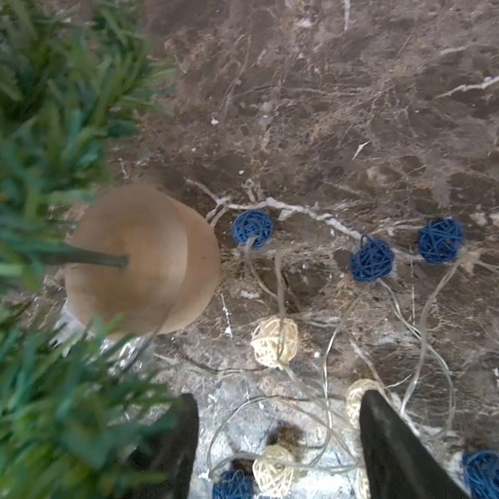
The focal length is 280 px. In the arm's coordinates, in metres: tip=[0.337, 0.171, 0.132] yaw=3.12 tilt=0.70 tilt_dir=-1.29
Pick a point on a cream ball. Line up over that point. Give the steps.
Cream ball: pixel (271, 473)
Where the gripper would land: (319, 353)
Error right in the image ≈ -0.032 m
Error up in the image ≈ -0.072 m
Image right, in the arm's axes = (cos(yaw), sin(yaw)) = (cos(3.12), sin(3.12)) = (-1.000, 0.022)
Image up, in the arm's axes = (-sin(yaw), cos(yaw)) = (-0.022, -1.000)
Move = error right × image right + error up × image up = -0.032 × (-1.000, 0.022) + (-0.072) × (-0.022, -1.000) = (0.034, 0.071) m
Goal = tip + move = (0.337, 0.171) + (0.034, 0.071) = (0.371, 0.242) m
Distance to move = √(0.034² + 0.071²) = 0.079 m
Lined up already (within 0.02 m)? 0.079 ≥ 0.02, so no
